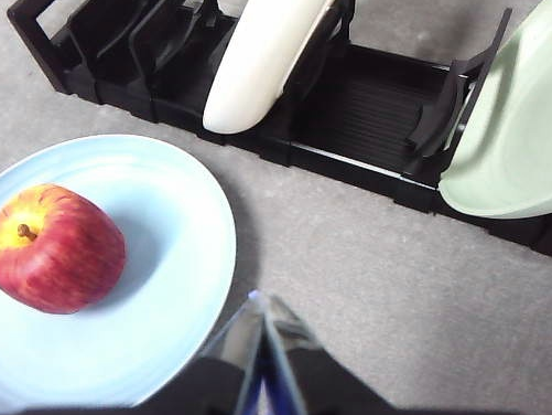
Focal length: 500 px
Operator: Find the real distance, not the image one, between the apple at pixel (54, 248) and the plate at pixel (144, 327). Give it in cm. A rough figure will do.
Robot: The vector from the apple at pixel (54, 248) to the plate at pixel (144, 327) has a length of 7cm.
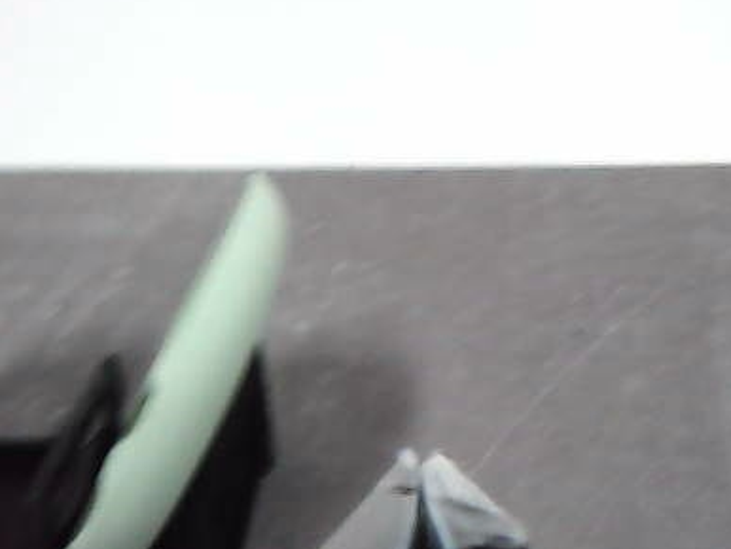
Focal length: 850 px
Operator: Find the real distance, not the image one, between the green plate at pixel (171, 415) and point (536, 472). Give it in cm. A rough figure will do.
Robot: The vector from the green plate at pixel (171, 415) to point (536, 472) has a length of 23cm.
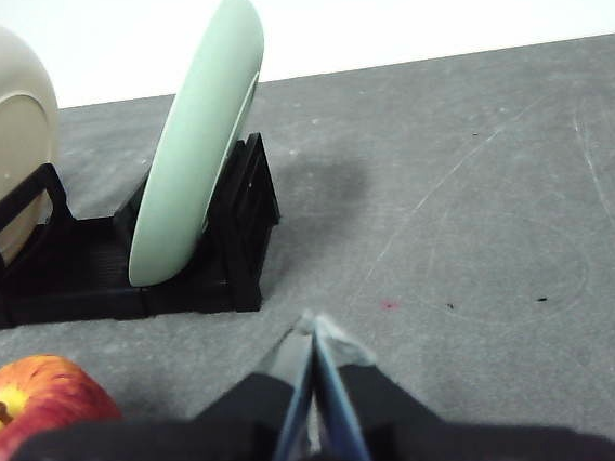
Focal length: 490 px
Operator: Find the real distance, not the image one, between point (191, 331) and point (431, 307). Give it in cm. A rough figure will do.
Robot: The vector from point (191, 331) to point (431, 307) has a length of 15cm.
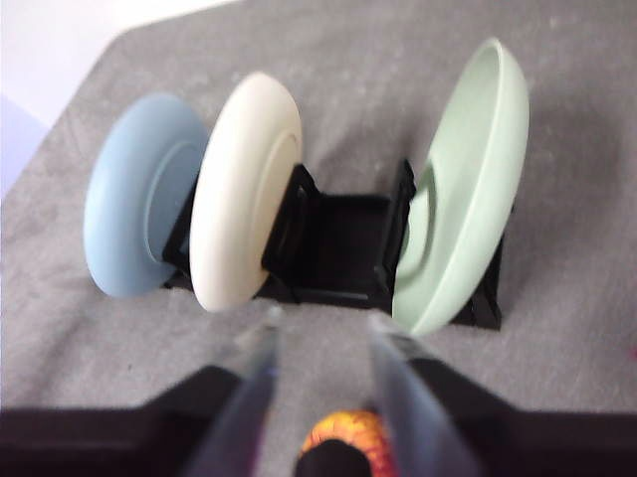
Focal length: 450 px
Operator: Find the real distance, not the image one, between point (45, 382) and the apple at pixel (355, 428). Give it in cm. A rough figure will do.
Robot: The vector from point (45, 382) to the apple at pixel (355, 428) has a length of 42cm.
